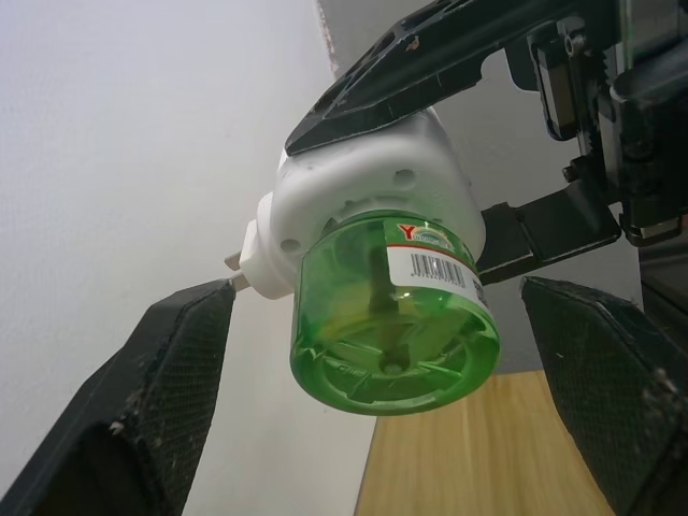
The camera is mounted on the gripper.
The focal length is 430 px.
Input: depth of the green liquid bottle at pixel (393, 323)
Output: 86 millimetres
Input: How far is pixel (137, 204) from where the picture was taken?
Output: 233 millimetres
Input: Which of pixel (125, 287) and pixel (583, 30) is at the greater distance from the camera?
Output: pixel (125, 287)
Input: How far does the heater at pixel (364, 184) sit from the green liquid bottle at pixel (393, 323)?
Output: 35 millimetres
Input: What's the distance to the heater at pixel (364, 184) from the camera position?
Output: 102 millimetres
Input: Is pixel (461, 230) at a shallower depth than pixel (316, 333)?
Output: no
